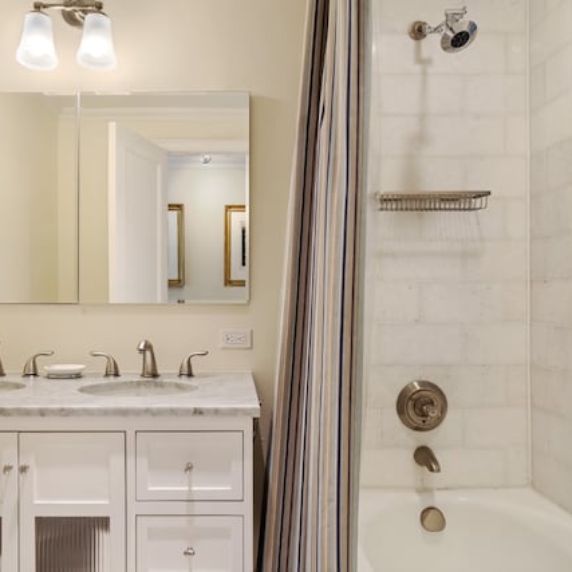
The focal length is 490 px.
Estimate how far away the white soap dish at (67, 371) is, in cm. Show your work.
Opposite edges: (44, 370), (84, 370)
Real size ≈ 16.0 cm
Size in pixels = 84 − 44 = 40 px
Depth = focal length × real size / size in pixels = 490 × 16.0 / 40 = 196.0 cm
